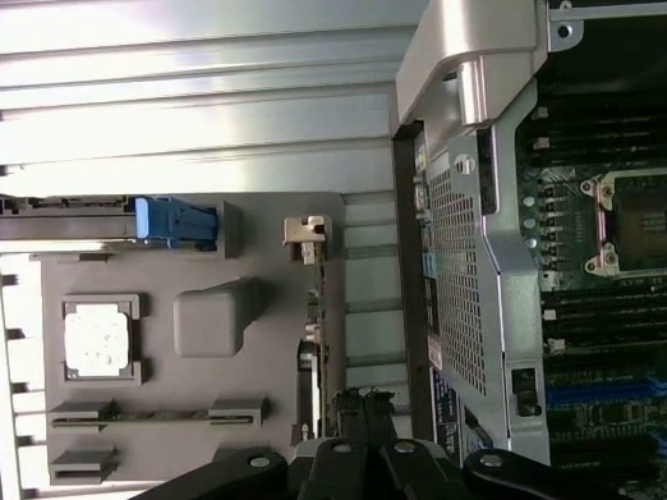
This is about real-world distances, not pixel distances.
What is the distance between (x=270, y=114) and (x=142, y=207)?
0.610ft

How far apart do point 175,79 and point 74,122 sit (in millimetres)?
80

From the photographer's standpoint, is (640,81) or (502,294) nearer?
(502,294)

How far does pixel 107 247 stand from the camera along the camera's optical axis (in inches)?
8.83

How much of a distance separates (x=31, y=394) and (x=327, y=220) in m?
0.26

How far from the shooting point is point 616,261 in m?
0.34

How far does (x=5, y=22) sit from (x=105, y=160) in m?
0.12

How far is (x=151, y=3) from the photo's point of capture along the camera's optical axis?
0.37 meters

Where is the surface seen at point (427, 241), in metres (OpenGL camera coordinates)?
(0.062, 0.006, -0.334)

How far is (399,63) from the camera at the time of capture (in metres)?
0.37

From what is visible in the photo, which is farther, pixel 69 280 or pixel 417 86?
pixel 69 280

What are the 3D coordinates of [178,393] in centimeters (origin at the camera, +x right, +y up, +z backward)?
(-11.2, -10.4, -36.1)

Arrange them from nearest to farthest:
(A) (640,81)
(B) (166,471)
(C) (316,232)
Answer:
(C) (316,232) < (A) (640,81) < (B) (166,471)

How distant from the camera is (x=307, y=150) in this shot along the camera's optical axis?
368mm

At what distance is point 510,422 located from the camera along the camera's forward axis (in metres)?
0.20

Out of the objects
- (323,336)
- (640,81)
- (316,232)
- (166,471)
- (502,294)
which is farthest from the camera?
(166,471)

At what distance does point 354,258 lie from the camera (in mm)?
369

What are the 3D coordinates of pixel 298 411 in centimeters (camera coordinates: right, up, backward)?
(-2.0, -9.3, -28.8)

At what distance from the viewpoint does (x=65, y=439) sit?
35.7 cm

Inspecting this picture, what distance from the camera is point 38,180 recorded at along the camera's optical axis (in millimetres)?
368

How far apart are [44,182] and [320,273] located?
229mm

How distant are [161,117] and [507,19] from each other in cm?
25.6
